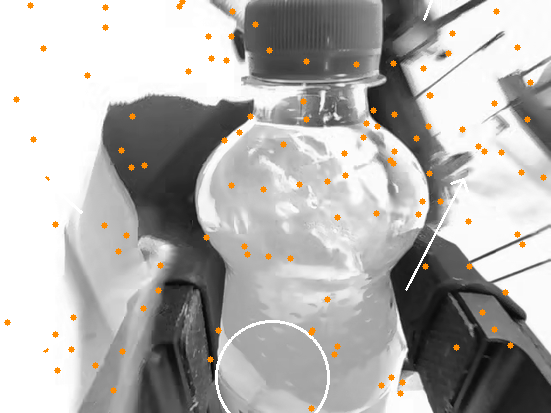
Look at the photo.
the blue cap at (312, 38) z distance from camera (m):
0.059
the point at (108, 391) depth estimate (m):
0.052
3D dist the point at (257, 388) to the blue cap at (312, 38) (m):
0.081
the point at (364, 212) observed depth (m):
0.068
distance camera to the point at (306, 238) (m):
0.068
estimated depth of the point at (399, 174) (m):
0.070
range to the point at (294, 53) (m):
0.060
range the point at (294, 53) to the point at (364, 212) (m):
0.033
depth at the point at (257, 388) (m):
0.086
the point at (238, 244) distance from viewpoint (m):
0.072
